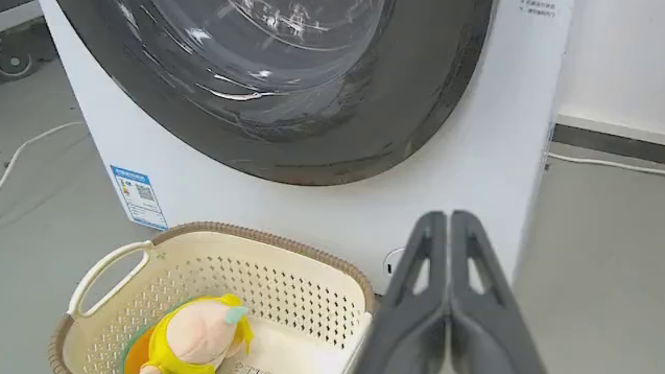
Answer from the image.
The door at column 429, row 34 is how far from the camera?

41.6 centimetres

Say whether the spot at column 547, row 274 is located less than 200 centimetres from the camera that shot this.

yes

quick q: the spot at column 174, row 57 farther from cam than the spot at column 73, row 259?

no

